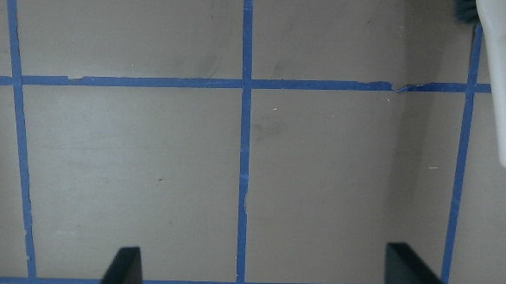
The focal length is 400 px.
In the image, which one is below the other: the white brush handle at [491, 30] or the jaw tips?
The jaw tips

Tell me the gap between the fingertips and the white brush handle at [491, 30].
About 0.325 metres

